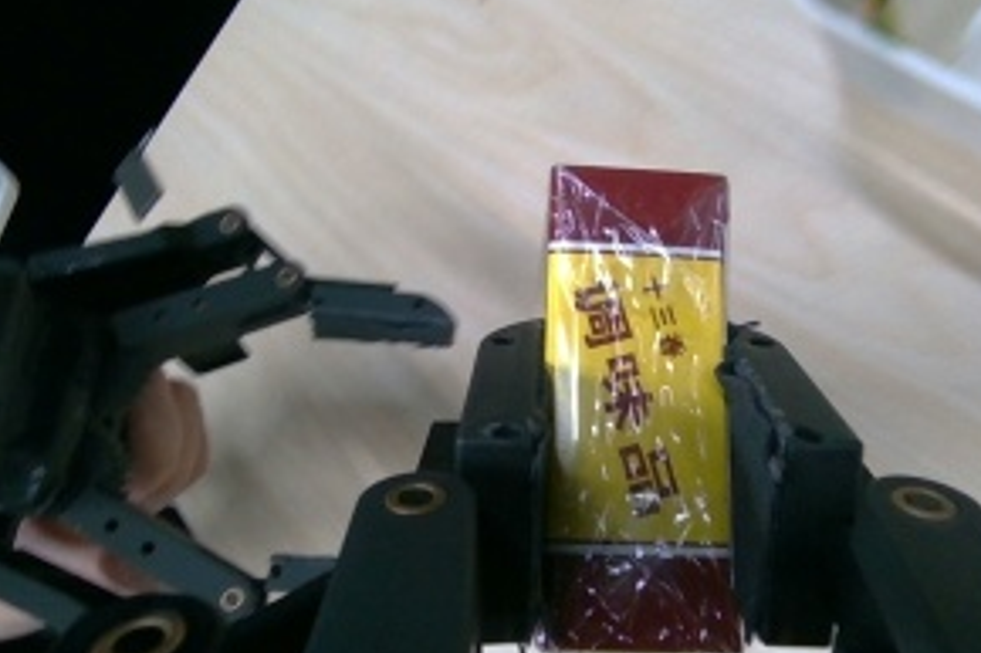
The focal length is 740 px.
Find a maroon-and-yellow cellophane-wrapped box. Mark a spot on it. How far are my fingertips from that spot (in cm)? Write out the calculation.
Where the fingertips would meet: pixel (609, 381), depth: about 11.2 cm
Maroon-and-yellow cellophane-wrapped box: pixel (637, 478), depth: about 9.1 cm
Ahead = object depth - fingertip depth = 9.1 - 11.2 = -2.1 cm
Right of the fingertips: about 0.2 cm
Down from the fingertips: about 1.1 cm
Distance = sqrt(ahead^2 + right^2 + down^2) = sqrt((-2.1)^2 + 0.2^2 + 1.1^2) = 2.4 cm
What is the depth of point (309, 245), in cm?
33.0
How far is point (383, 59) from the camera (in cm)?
33.5
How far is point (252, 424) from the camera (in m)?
0.322
